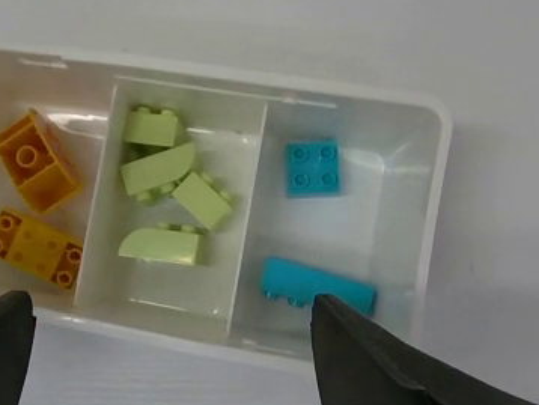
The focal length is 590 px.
Input: To place a caption next to the small teal lego located at (310, 160) inside the gap between the small teal lego located at (310, 160) and the gripper, should it sit to the left or right of the small teal lego located at (310, 160)?
Output: left
Input: Laying a cloth over one half of the frame, right or left, which half leaves the part of the white tray located at (371, 234) covered?
Output: right
